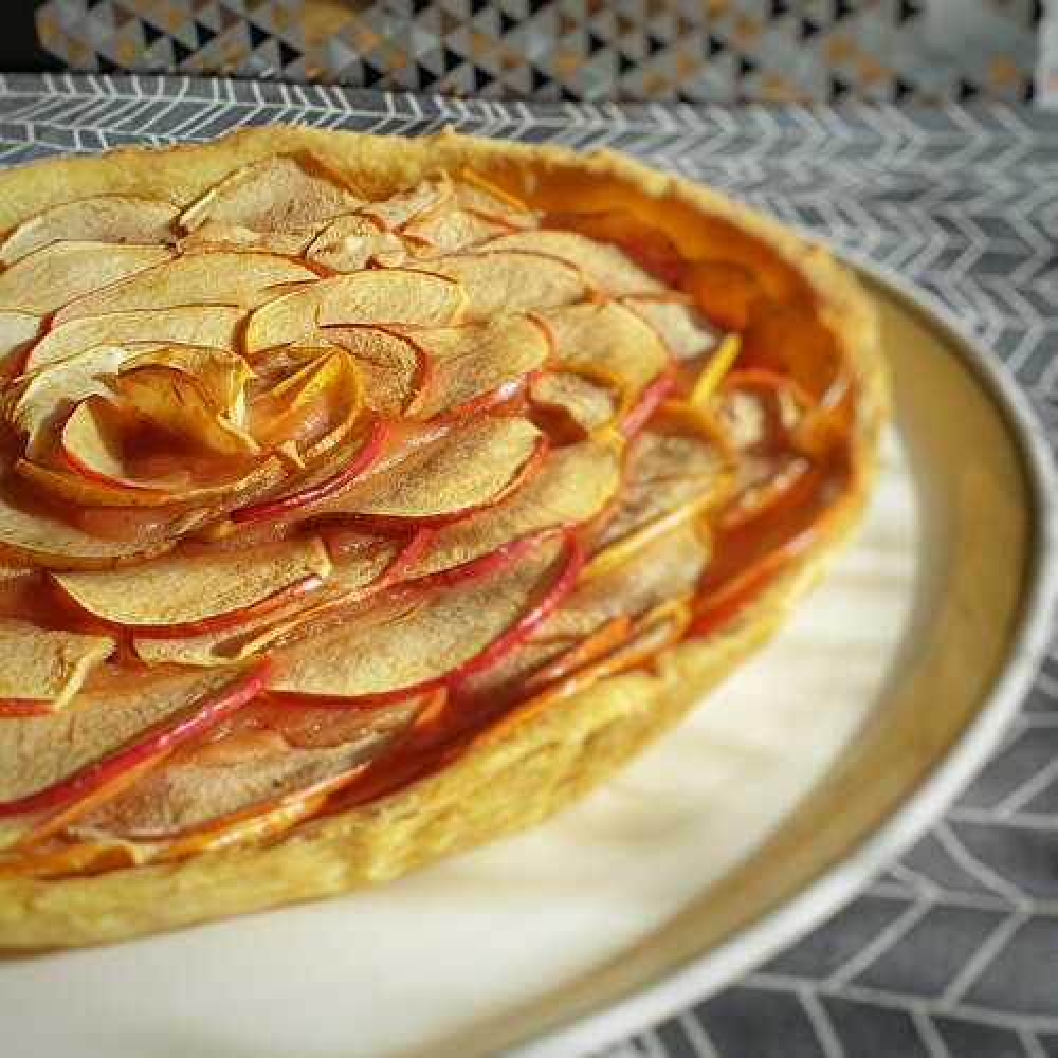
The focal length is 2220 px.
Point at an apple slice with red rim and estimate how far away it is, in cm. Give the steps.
Location: (246, 767)
Endpoints: (73, 830), (415, 707)
Apparent size = sqrt((415 - 73)^2 + (830 - 707)^2) = 363 px
Actual size ≈ 6.0 cm
Distance = focal length * actual size / apparent size = 2220 * 6.0 / 363 = 36.7 cm
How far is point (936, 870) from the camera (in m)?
0.361
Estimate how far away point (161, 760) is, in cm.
36.4
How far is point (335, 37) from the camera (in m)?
0.471
